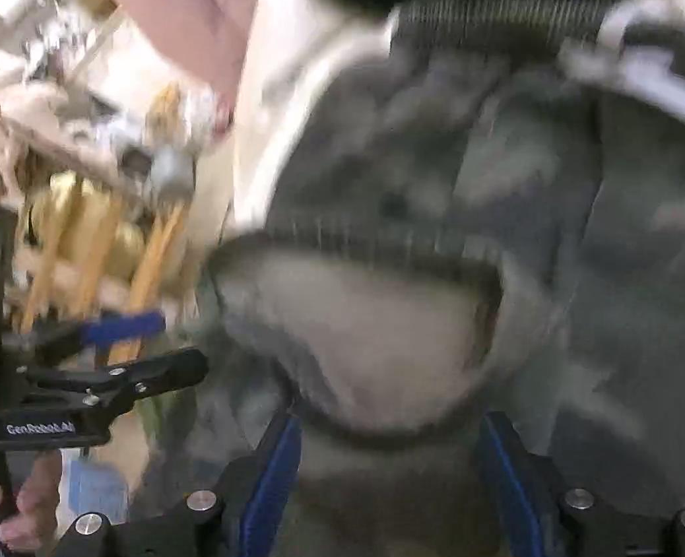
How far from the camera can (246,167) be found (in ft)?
1.354

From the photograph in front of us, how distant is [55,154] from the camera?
1041 mm

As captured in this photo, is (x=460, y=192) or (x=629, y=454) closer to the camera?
(x=629, y=454)

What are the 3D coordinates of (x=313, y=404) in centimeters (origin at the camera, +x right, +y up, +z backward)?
(-1.3, -5.1, -16.1)

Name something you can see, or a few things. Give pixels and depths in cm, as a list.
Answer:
- cuff [392, 342]: 16.0 cm
- waistband [504, 14]: 18.8 cm
- cluttered wooden rack [74, 224]: 147.3 cm

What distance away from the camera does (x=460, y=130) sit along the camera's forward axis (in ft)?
0.623

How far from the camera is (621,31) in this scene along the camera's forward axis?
0.141 meters

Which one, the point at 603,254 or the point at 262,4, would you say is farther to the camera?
the point at 262,4

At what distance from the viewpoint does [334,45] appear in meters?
0.344

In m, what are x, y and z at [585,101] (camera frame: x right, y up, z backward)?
(0.113, 0.090, -0.158)

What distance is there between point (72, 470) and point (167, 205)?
1143 millimetres

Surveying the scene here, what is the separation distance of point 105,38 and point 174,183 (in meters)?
1.140

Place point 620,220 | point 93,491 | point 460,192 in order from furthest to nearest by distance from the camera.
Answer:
point 93,491
point 460,192
point 620,220

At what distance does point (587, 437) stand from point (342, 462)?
0.093 metres

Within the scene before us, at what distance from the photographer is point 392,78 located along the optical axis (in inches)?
9.02

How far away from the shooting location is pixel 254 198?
353mm

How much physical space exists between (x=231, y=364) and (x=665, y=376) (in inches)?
7.47

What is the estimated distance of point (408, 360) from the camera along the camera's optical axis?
0.155m
